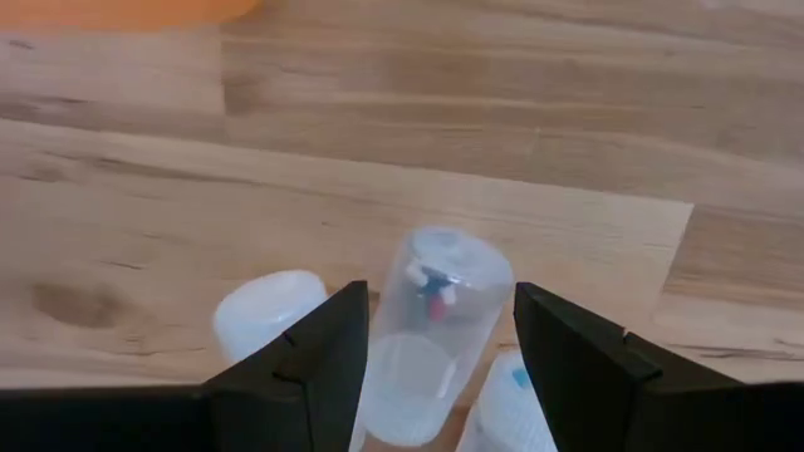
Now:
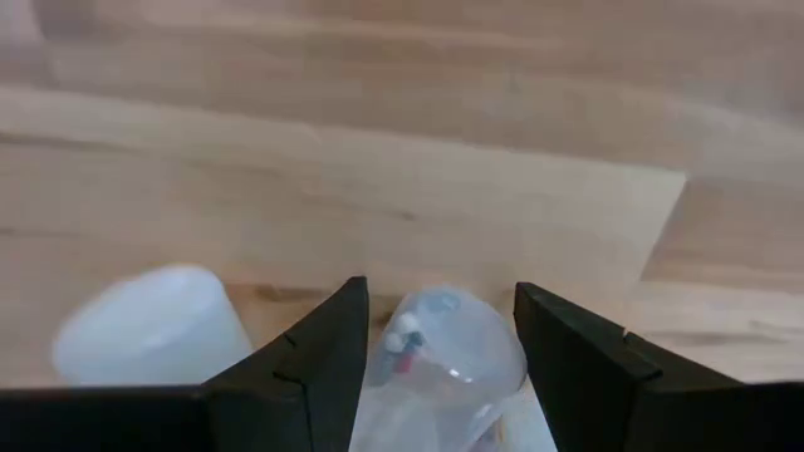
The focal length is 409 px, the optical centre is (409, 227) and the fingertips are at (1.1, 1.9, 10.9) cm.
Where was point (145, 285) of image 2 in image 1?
[270, 283]
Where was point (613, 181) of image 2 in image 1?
[631, 209]
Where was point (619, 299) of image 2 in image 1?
[644, 313]
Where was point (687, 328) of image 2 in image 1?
[712, 343]
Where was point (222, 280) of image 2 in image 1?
[324, 282]
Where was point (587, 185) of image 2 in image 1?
[608, 212]
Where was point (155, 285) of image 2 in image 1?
[276, 283]
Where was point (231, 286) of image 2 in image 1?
[330, 286]
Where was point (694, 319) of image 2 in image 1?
[717, 335]
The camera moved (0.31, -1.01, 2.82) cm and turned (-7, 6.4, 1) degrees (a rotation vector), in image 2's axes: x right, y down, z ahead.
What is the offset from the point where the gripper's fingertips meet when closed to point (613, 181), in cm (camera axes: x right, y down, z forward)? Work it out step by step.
Same point in image 1: (631, 209)
Lens distortion: small
With the camera's turn undone = (631, 209) rotated by (7, -6.4, -1) degrees = (577, 157)
Disparity in x = 577 - 613 = -36 px
Pixels from centre = 577 - 409 = 168 px
Depth = (focal length * move right - pixels from centre * move ahead) / disparity = (409 * 0.31 - 168 * 2.82) / (-36) = (126.79 - 473.76) / (-36) = -346.97 / (-36) = 9.6 cm
Right of the camera = (x - centre x) * depth / focal length = (613 - 409) * 9.6 / 409 = 4.8 cm
Down from the camera = (y - centre y) * depth / focal length = (181 - 227) * 9.6 / 409 = -1.1 cm
From the fingertips = (right, down, depth) - fingertips = (4.8, -1.1, 9.6) - (1.1, 1.9, 10.9) = (3.7, -3.0, -1.3) cm
Would the fingertips close on that exact spot? no
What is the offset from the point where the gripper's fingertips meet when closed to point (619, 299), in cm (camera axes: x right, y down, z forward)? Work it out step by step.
Same point in image 1: (644, 313)
Lens distortion: small
With the camera's turn undone = (644, 313) rotated by (7, -6.4, -1) degrees = (584, 255)
Disparity in y = 255 - 299 = -44 px
Pixels from centre = 255 - 227 = 28 px
Depth = (focal length * move down - pixels from centre * move ahead) / disparity = (409 * (-1.01) - 28 * 2.82) / (-44) = (-413.09 - 78.96) / (-44) = -492.05 / (-44) = 11.2 cm
Right of the camera = (x - centre x) * depth / focal length = (619 - 409) * 11.2 / 409 = 5.8 cm
Down from the camera = (y - centre y) * depth / focal length = (299 - 227) * 11.2 / 409 = 2.0 cm
From the fingertips = (right, down, depth) - fingertips = (5.8, 2.0, 11.2) - (1.1, 1.9, 10.9) = (4.7, 0.1, 0.3) cm
Would the fingertips close on that exact spot? maybe
